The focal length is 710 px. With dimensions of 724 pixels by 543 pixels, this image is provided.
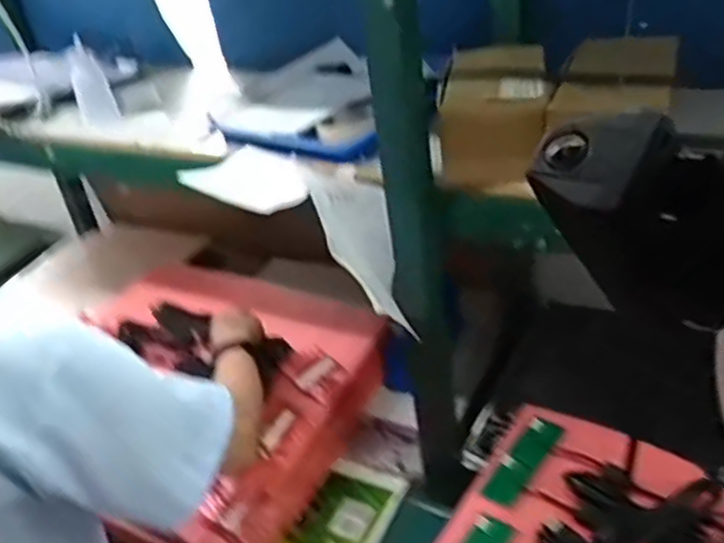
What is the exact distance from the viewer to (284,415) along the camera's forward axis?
3.215 feet

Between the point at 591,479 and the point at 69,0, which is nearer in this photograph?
the point at 591,479

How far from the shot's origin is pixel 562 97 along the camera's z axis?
2.159ft

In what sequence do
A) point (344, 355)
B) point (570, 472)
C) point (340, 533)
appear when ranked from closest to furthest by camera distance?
point (570, 472) → point (340, 533) → point (344, 355)

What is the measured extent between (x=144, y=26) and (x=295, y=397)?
2.231 feet

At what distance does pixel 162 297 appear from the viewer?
47.23 inches

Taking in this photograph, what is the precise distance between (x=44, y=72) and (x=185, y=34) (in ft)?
0.910

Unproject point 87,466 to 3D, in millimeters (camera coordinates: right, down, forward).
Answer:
(-249, 177, 643)

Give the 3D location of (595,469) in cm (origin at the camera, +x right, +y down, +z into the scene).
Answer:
(26.1, 22.2, 81.8)

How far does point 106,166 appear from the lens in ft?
3.405

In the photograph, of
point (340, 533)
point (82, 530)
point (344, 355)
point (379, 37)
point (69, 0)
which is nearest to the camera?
point (379, 37)

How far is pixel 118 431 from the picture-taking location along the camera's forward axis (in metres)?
0.658

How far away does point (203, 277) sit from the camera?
1275 millimetres

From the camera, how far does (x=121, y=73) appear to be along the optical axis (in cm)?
121.4

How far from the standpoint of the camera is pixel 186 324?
115.3 centimetres

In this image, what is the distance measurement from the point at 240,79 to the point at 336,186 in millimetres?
511

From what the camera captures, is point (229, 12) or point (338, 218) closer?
point (338, 218)

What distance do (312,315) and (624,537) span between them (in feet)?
2.210

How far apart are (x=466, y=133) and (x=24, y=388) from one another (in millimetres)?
470

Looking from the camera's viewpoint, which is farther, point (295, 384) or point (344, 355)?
point (344, 355)

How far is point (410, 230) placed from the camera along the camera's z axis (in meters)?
0.790

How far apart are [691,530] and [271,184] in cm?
56.8

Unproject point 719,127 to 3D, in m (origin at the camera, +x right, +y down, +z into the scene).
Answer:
(0.380, -0.153, 0.769)
